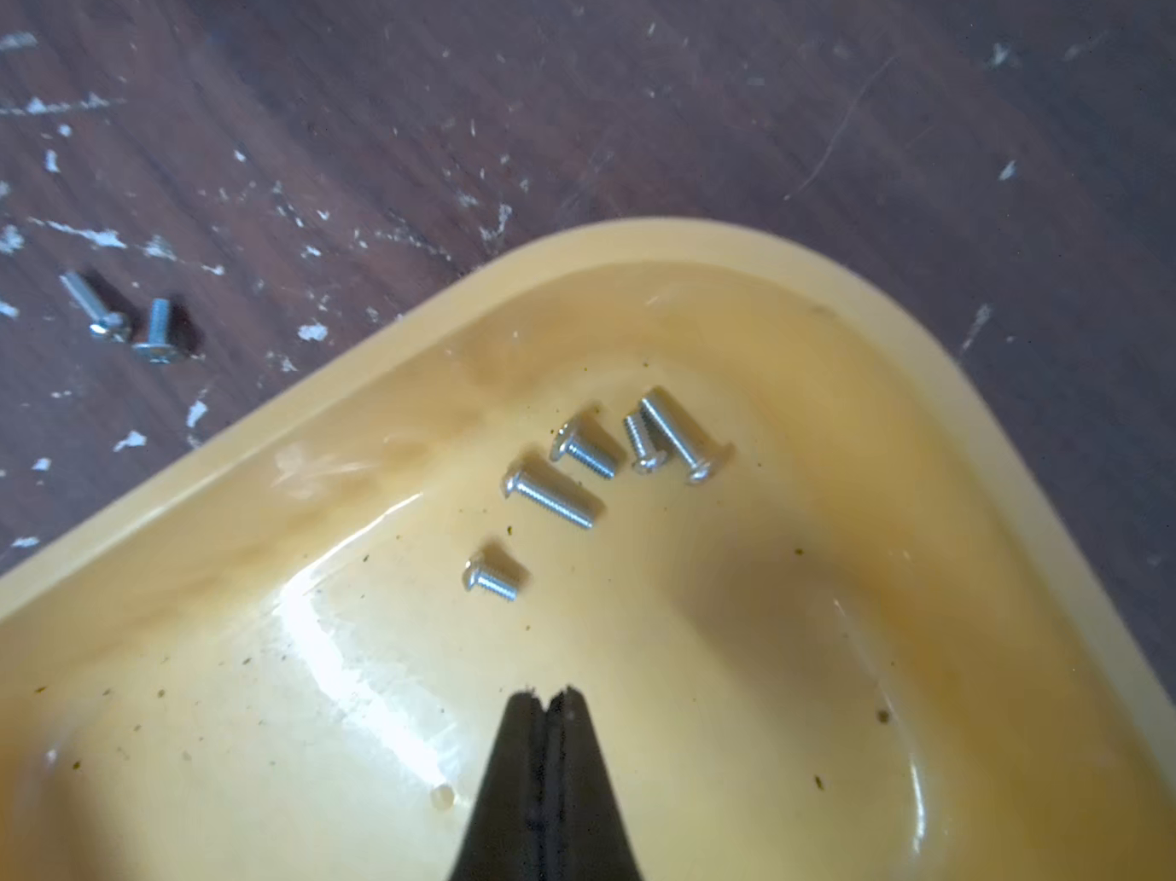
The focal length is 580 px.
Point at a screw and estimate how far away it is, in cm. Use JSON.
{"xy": [108, 324], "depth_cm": 15.6}
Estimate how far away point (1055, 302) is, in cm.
13.2
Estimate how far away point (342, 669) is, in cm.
14.8
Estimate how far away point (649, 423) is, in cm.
14.1
